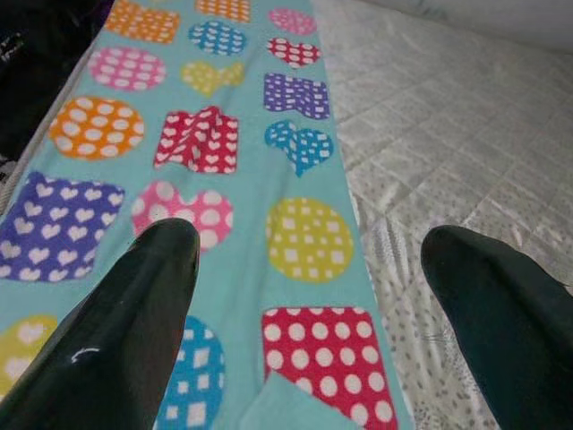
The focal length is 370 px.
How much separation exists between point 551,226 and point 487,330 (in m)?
0.471

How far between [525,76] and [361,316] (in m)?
0.756

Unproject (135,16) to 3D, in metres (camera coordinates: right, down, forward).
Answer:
(-0.222, -0.280, 0.510)

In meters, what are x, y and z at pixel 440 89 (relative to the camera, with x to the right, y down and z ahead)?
(0.255, -0.219, 0.631)

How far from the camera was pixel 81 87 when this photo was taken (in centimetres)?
38.7

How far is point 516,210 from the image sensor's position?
456mm

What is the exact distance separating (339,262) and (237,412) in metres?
0.151

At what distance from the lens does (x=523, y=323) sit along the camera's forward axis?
0.212 ft

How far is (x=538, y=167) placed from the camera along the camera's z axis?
1.778 ft

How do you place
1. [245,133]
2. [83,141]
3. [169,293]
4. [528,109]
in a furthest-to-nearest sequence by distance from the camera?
[528,109] > [245,133] > [83,141] > [169,293]

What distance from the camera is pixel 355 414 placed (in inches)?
9.90

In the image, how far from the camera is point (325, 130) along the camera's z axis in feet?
1.498

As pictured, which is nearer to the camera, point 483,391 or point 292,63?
point 483,391

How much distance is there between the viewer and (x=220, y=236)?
315 millimetres

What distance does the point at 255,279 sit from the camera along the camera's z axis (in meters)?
0.297

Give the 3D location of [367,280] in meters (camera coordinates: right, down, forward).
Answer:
(0.067, 0.058, 0.326)

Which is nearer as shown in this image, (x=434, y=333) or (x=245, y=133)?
(x=434, y=333)

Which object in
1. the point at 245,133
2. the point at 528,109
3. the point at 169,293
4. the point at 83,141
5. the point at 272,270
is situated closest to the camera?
the point at 169,293

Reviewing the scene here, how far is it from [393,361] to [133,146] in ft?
0.999

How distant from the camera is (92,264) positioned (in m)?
0.270

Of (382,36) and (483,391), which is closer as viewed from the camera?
(483,391)

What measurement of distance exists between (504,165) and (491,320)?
0.526 meters

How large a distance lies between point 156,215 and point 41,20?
51.2cm
